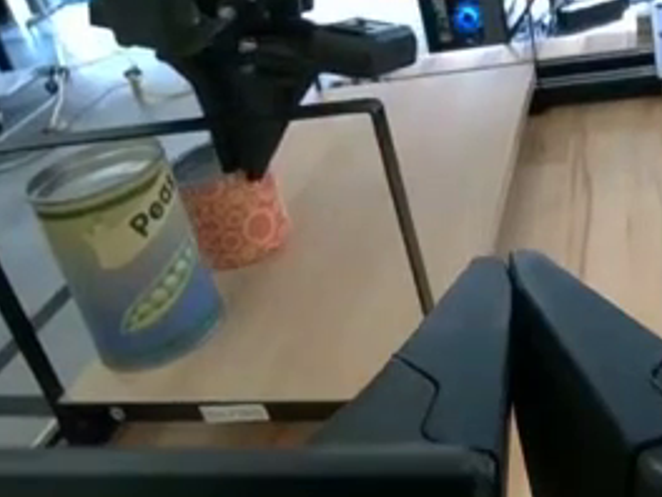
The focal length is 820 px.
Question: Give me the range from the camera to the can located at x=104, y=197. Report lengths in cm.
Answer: 37.2cm

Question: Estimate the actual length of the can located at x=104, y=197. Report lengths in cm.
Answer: 11.1cm

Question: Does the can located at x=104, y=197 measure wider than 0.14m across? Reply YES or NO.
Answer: NO

